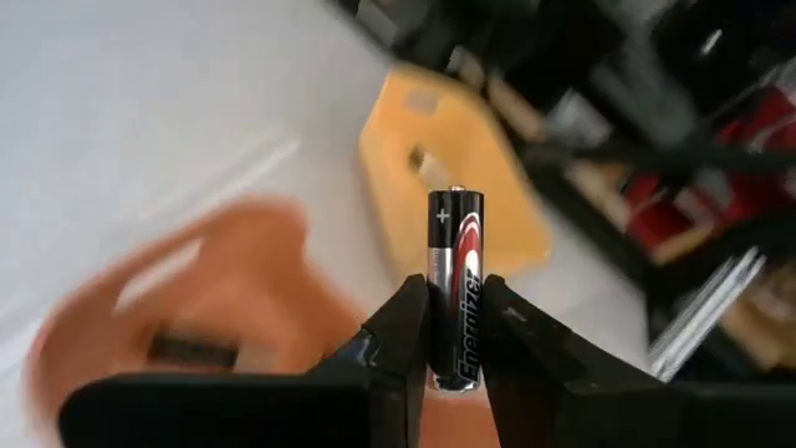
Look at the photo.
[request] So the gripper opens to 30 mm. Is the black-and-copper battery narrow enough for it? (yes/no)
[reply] Yes
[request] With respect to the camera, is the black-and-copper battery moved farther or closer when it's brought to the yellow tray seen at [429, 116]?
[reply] Farther
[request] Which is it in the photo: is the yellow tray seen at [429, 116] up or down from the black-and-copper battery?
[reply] Up
